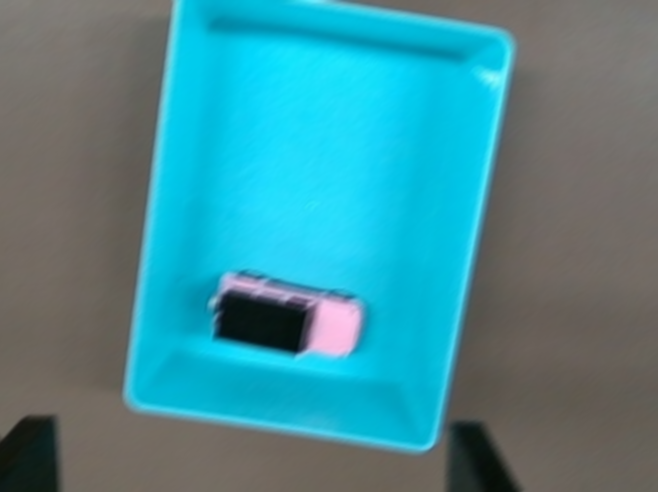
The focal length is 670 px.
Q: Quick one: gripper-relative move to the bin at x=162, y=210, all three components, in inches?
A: left 3.7, then up 0.2, then forward 14.2
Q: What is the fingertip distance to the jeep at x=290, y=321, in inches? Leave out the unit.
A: 15.1
